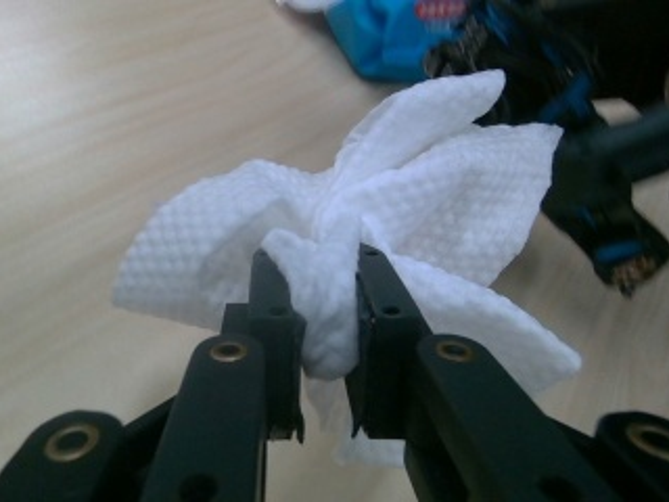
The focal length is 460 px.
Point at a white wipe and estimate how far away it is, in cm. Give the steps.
Location: (429, 191)
Edge pixels: (123, 263), (527, 229)
Apparent span = √((527 - 123)² + (263 - 229)²) = 405 px
Physical span ≈ 10.0 cm
Distance from the camera = focal length × physical span / apparent span = 460 × 10.0 / 405 = 11.4 cm
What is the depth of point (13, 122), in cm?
22.7
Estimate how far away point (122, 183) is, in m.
0.22
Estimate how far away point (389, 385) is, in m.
0.08
